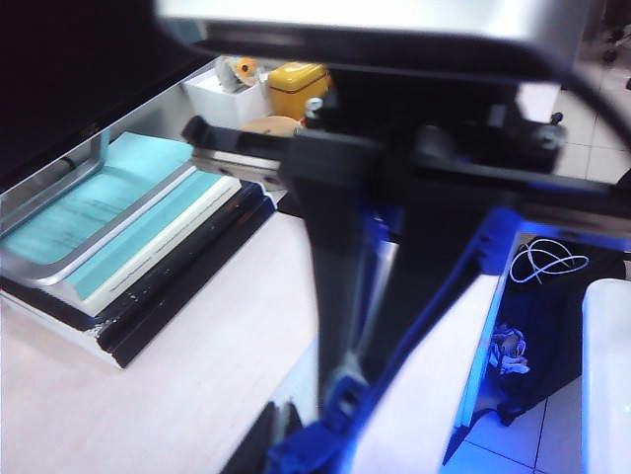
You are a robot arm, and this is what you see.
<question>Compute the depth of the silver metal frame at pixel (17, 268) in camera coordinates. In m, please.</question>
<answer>The distance from the camera to the silver metal frame at pixel (17, 268) comes out to 0.455 meters.</answer>
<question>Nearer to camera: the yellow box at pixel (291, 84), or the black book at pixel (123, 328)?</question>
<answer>When the yellow box at pixel (291, 84) and the black book at pixel (123, 328) are compared by distance to the camera, the closer is the black book.</answer>
